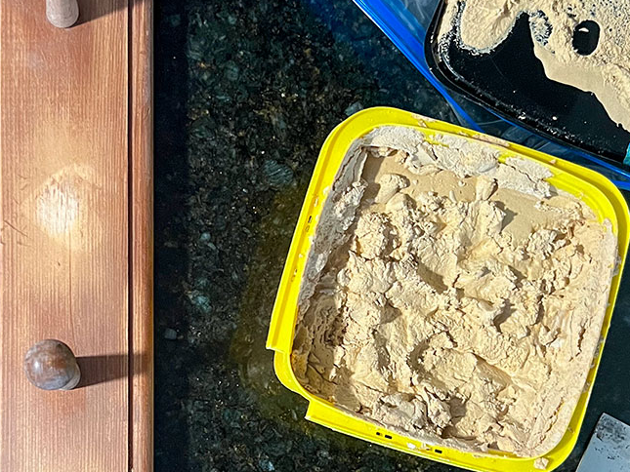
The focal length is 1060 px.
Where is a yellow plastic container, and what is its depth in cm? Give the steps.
Position in the image: (297, 268)
Opposite edges: (404, 109), (459, 465)
Size in the image = √((459 - 404)² + (465 - 109)²) = 360 px
True size ≈ 17.7 cm
Distance from the camera = focal length × true size / size in the image = 1060 × 17.7 / 360 = 52.1 cm
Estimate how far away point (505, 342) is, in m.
0.526
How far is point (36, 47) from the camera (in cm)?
51.7
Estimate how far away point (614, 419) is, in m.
0.554
